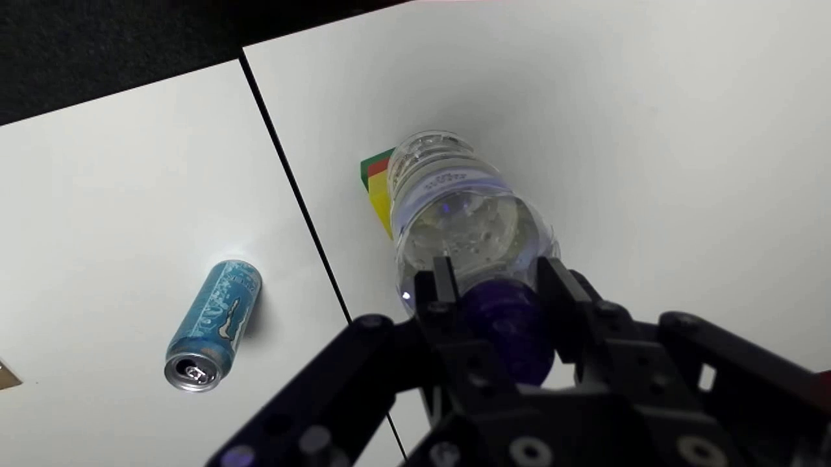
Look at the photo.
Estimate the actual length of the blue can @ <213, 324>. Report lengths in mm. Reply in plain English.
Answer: The length of the blue can @ <213, 324> is about 166 millimeters.
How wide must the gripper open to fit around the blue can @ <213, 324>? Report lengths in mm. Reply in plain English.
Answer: In reality, the blue can @ <213, 324> is 62 millimeters wide.
